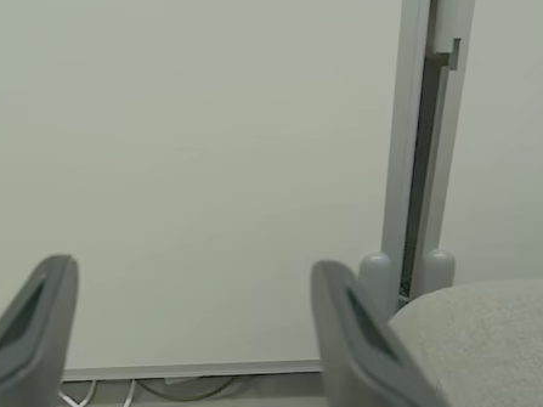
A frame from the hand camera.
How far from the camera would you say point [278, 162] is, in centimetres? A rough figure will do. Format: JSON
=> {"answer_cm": 72}
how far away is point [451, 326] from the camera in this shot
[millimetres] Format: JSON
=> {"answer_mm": 447}
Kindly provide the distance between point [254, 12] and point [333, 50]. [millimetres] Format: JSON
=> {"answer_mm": 96}
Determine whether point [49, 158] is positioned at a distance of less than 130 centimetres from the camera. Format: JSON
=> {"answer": true}
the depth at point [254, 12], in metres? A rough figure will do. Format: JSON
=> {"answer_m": 0.65}
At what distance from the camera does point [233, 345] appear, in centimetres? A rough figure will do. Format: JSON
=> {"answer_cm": 81}
